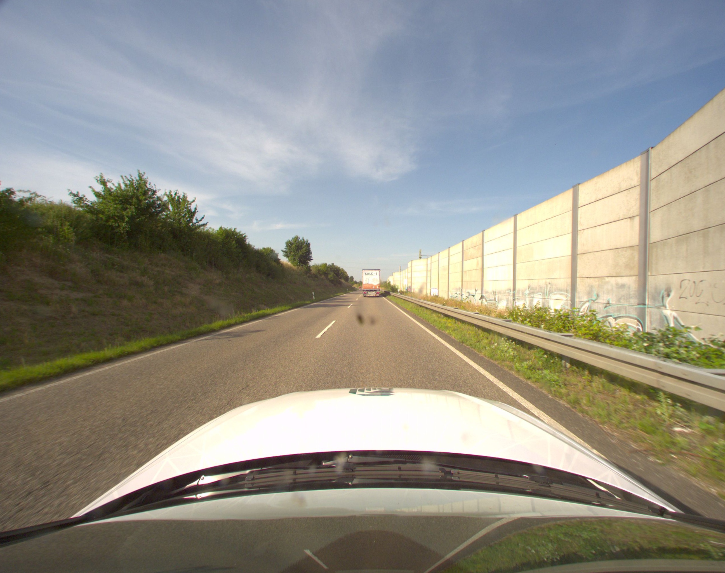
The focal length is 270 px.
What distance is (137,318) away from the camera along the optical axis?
10632mm

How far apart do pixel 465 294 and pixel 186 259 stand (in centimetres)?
2373

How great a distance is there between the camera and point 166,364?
557 cm

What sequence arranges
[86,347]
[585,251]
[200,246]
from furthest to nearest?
[200,246], [585,251], [86,347]

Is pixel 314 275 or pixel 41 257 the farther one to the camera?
pixel 314 275

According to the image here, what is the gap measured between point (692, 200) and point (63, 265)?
2004 cm

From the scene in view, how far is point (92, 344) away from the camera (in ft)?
26.3

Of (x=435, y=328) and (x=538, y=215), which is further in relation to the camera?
(x=538, y=215)

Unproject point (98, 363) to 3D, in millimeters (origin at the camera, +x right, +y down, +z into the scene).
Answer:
(-5560, 1606, 5594)

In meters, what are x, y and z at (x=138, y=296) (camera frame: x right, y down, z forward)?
(-10.34, 0.53, 12.22)

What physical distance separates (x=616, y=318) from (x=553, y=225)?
549cm

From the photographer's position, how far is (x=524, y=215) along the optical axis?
16056 mm

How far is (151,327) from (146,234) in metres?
8.65

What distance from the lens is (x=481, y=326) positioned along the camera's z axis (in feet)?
24.1

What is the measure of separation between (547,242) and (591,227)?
2714 millimetres

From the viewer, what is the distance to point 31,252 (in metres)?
10.0

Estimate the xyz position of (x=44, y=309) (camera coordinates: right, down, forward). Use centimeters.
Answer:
(-980, 75, 822)

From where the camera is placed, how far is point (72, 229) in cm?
1258

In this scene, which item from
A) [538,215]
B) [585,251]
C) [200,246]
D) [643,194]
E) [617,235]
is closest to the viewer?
[643,194]

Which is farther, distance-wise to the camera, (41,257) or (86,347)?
(41,257)

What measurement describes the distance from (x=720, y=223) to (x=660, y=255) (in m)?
2.32

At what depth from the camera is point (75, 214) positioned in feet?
43.7

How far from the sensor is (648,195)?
28.4 feet
